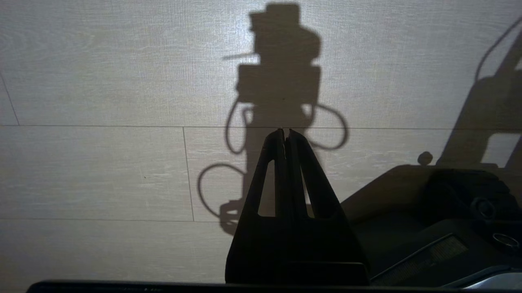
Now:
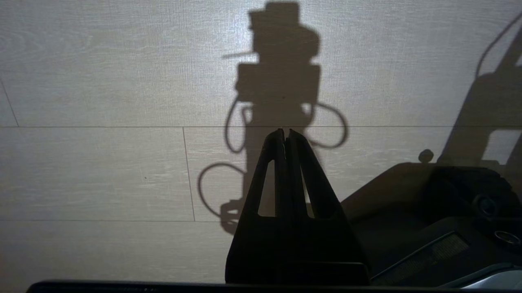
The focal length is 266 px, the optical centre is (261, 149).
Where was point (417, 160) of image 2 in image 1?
[416, 162]
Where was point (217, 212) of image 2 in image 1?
[217, 212]
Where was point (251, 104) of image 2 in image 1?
[252, 105]
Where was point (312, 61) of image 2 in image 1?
[313, 62]
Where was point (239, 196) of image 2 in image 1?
[239, 196]
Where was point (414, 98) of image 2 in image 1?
[414, 101]
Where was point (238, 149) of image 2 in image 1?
[238, 150]
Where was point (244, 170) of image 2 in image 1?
[243, 170]
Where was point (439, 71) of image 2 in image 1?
[439, 74]
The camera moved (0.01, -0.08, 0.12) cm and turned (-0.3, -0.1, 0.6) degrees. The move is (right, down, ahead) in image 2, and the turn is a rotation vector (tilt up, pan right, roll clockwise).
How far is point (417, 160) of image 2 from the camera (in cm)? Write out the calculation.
In image 1: (416, 162)
Lens distortion: small
Corrected for the turn = (416, 162) rotated by (0.3, 0.1, -0.6) degrees = (417, 159)
Parallax in y = 159 − 160 = -1 px, too small to triangulate
Estimated depth ≈ 47.0 cm
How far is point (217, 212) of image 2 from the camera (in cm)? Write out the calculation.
In image 1: (217, 212)
Lens distortion: small
Corrected for the turn = (217, 212) rotated by (0.3, 0.1, -0.6) degrees = (218, 211)
Parallax in x = 218 − 217 = 1 px, too small to triangulate
Estimated depth ≈ 51.3 cm
